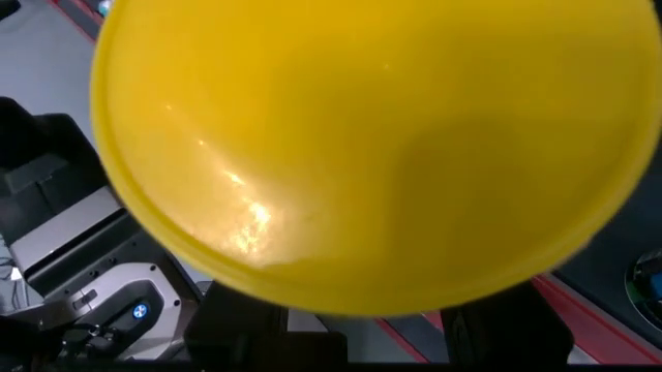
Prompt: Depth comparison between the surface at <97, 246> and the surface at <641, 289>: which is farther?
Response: The surface at <97, 246>.

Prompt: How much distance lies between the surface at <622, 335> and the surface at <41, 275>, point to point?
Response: About 595 millimetres.

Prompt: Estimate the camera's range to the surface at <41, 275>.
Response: About 430 millimetres.

